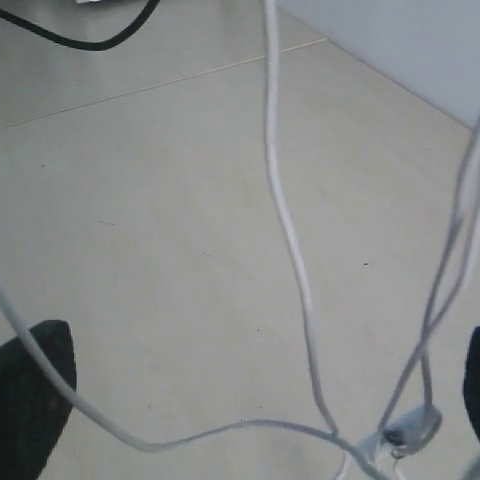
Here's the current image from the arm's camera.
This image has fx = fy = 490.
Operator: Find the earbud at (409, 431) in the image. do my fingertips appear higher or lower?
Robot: higher
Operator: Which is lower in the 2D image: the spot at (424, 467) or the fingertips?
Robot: the spot at (424, 467)
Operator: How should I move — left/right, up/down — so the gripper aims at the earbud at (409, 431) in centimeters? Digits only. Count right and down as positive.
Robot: [+9.9, +18.5]
